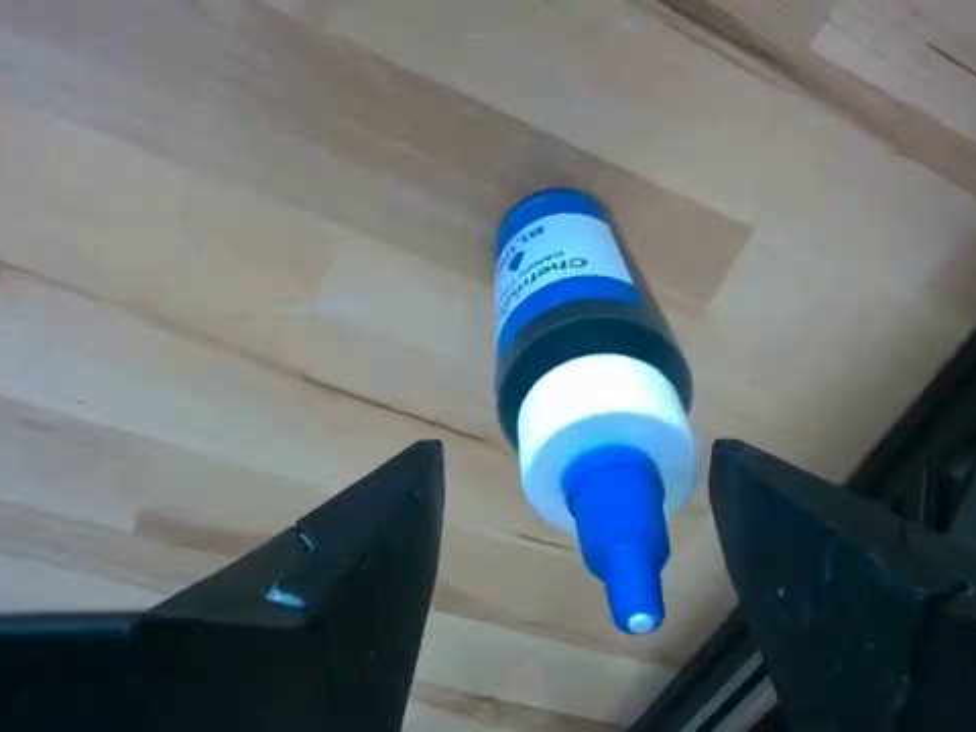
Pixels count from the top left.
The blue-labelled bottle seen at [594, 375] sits 2 cm from the gripper's fingertips.
